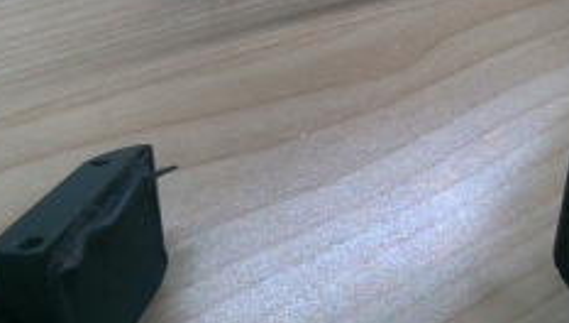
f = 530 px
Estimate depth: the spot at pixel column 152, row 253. The camera is 94 mm from the spot at pixel column 152, row 253.
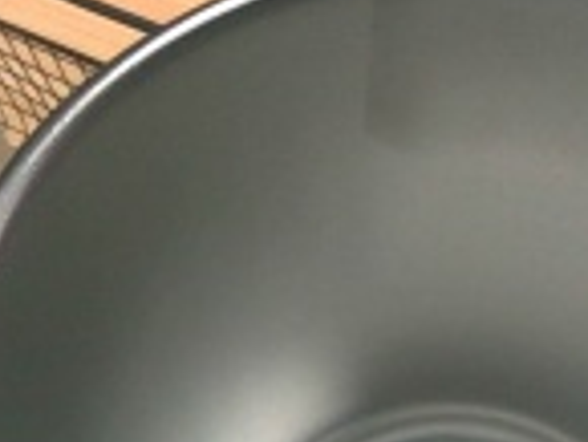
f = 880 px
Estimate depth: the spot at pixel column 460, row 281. The camera is 103 mm from the spot at pixel column 460, row 281.
